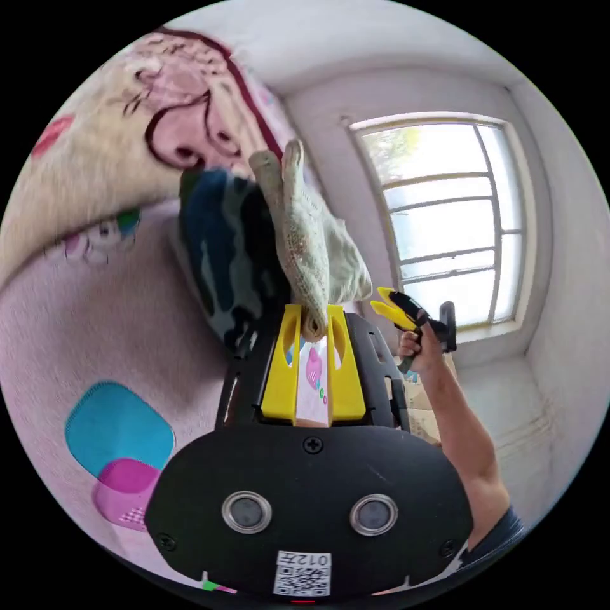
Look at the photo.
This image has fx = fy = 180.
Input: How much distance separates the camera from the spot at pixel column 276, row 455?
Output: 44 millimeters
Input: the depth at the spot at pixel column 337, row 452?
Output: 44 millimeters
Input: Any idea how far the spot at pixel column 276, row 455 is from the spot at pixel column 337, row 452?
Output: 19 millimeters
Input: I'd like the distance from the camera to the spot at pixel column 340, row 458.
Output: 43 millimeters
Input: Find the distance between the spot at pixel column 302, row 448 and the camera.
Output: 46 millimeters
